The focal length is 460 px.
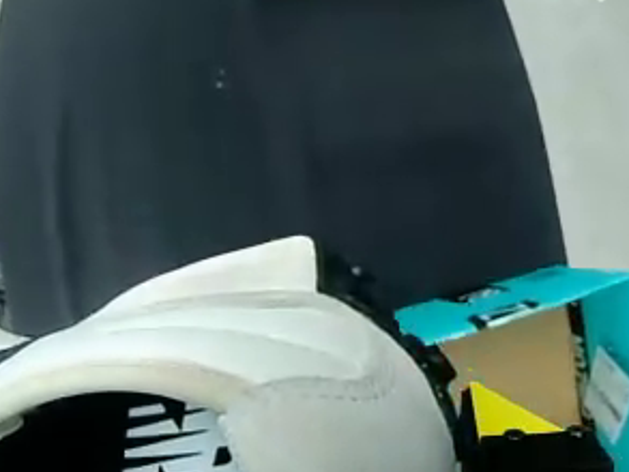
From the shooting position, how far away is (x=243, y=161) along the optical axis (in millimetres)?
491

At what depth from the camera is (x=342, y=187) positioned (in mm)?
489

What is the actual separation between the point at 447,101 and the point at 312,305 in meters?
0.449

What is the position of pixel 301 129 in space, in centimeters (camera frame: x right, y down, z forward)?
(-1.7, -11.5, 49.1)

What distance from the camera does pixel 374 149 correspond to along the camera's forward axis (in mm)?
489

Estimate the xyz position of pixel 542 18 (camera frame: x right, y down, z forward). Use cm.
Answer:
(72.5, -74.3, 125.7)

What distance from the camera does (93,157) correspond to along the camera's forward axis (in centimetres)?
49.4

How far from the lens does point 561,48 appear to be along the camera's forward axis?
1255 millimetres

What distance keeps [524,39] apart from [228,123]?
119.2 cm

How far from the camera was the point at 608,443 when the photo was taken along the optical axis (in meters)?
0.407

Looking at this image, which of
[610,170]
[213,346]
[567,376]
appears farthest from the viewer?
[610,170]

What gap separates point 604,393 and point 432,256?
253mm

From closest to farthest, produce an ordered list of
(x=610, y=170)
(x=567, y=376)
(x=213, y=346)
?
(x=213, y=346) < (x=567, y=376) < (x=610, y=170)

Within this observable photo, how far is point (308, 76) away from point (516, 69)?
0.827 feet

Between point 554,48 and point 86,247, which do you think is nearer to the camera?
point 86,247

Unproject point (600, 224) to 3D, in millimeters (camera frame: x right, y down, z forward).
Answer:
(904, -35, 1246)

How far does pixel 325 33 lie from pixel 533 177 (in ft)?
0.983

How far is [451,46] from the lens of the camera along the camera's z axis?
0.489 metres

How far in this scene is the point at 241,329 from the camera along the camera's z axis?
9.0 cm

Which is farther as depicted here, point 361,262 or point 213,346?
point 361,262

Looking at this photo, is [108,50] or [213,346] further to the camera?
[108,50]

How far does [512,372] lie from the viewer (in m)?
0.476

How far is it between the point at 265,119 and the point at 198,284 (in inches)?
15.53
